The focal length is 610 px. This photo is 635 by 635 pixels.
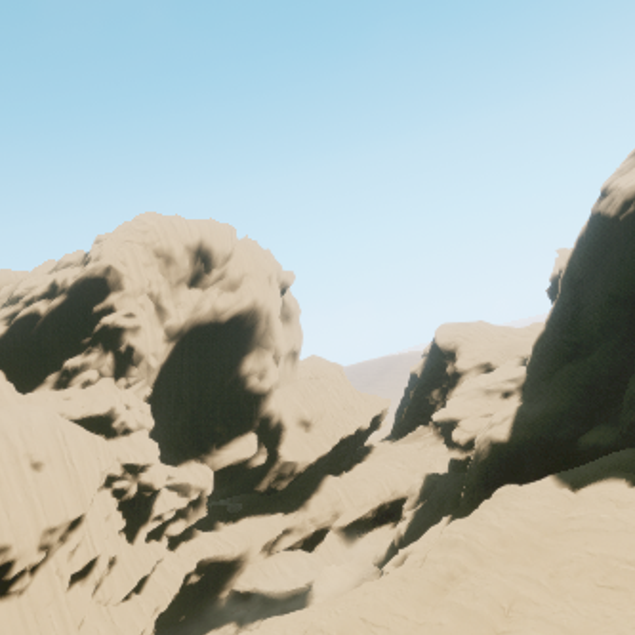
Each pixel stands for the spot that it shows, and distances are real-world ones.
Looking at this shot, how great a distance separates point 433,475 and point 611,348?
33653 mm

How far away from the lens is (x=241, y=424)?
81.9 meters

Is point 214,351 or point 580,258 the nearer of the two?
point 580,258

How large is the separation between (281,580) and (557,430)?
40.0 m

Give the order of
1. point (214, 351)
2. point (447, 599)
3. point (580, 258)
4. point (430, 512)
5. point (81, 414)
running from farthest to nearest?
point (214, 351)
point (430, 512)
point (81, 414)
point (580, 258)
point (447, 599)

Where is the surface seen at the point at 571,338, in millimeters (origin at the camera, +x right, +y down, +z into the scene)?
(22685, 1891, 51581)

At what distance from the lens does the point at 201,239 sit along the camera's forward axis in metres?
75.7

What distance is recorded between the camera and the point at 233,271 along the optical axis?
75264 millimetres

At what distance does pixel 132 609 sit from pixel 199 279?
3646 centimetres

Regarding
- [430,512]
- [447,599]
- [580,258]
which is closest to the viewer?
[447,599]

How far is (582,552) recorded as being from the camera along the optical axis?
1137 inches

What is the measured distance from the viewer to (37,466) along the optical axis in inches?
2012

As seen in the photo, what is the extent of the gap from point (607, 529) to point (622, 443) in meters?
10.9

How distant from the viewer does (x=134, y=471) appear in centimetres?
6067

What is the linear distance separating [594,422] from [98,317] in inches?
1924

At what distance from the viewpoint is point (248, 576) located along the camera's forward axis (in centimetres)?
7338

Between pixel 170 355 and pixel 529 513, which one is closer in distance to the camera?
pixel 529 513

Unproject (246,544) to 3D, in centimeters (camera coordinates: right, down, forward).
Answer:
(-759, 2625, 7389)

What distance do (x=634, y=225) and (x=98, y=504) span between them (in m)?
49.3

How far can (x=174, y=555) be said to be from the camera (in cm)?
6701

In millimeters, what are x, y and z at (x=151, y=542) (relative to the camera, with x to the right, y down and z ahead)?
(-15848, 22273, 64848)

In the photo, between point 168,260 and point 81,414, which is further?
point 168,260

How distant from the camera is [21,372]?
214 feet
